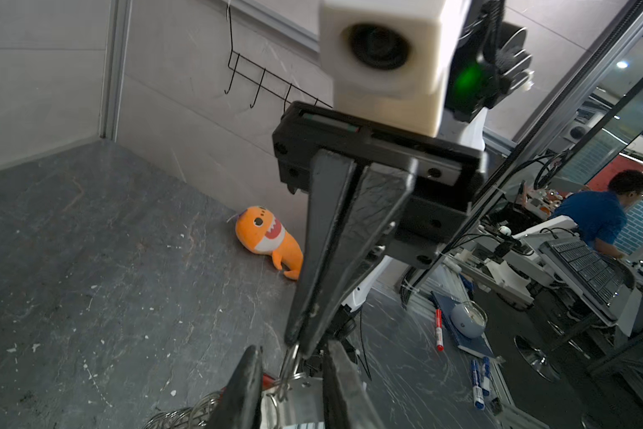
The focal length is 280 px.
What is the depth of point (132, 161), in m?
0.82
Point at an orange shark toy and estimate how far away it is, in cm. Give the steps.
Location: (264, 237)
Edges: (261, 254), (285, 230)
Apparent size = sqrt((285 - 261)^2 + (254 - 230)^2) = 34 px
True size: about 8.3 cm
Distance from the camera = focal length * true size / apparent size = 280 * 8.3 / 34 = 68.4 cm
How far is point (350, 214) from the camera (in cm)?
11.9
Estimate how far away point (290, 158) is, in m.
0.15
